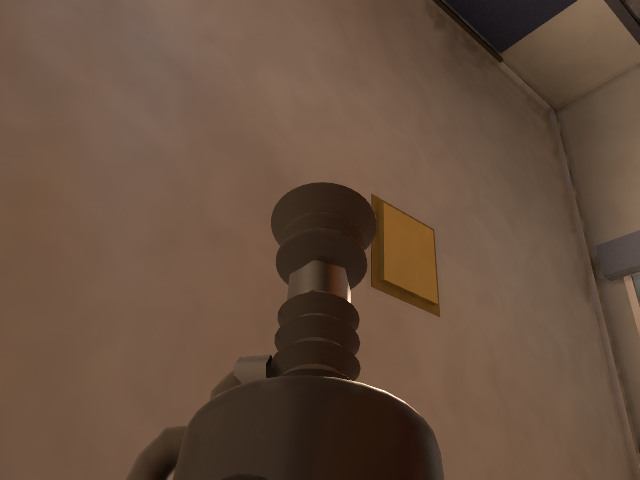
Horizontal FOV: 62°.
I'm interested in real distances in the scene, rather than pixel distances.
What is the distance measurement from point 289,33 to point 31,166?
182.4 cm

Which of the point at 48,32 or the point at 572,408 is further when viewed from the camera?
the point at 572,408

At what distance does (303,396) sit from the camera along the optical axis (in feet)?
0.224

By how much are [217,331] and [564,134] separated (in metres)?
4.849

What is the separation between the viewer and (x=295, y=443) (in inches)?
2.50

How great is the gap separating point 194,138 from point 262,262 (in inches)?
24.94

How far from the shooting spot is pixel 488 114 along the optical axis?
466.1 centimetres

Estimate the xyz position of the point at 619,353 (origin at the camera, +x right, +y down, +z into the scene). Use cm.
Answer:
(247.3, 93.7, 435.9)

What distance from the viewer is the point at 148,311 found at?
192.0 centimetres

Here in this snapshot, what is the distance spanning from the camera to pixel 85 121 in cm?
204.0

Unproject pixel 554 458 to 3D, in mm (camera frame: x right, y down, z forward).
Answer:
(1470, 1370, 3310)

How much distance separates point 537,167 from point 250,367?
5.327m

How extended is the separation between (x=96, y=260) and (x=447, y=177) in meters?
2.589

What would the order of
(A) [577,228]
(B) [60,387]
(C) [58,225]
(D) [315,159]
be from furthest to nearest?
(A) [577,228] → (D) [315,159] → (C) [58,225] → (B) [60,387]

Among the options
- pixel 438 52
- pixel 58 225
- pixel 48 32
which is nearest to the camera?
pixel 58 225

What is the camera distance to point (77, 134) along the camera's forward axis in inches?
78.63

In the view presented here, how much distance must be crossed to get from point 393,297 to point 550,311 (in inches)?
71.08

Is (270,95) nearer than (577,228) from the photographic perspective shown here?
Yes

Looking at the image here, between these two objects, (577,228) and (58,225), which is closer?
(58,225)

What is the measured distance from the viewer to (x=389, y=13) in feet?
13.514

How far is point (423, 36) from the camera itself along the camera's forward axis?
172.24 inches

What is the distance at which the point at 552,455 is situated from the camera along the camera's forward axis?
130.22 inches

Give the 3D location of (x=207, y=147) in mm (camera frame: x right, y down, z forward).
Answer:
(-510, -420, 2394)
